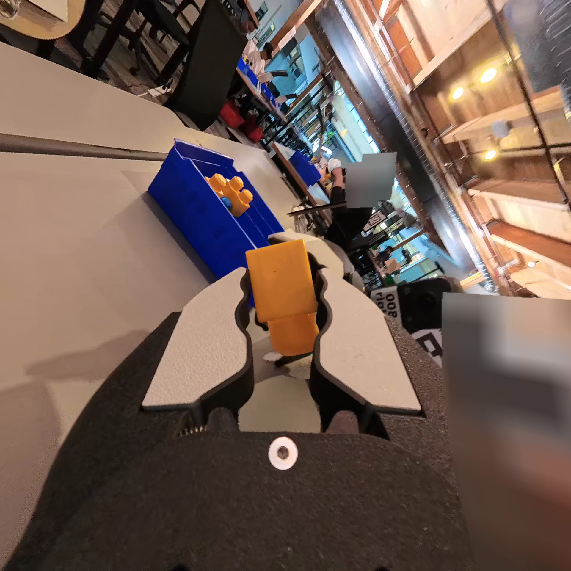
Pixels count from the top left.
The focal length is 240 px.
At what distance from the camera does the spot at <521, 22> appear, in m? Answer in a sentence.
I'd estimate 1.73 m.
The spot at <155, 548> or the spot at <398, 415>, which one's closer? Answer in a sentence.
The spot at <155, 548> is nearer the lens.
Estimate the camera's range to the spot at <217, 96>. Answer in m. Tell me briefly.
1.30 m or so.
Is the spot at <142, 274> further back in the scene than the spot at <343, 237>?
no
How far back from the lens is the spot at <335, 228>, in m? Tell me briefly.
Close to 2.26 m.
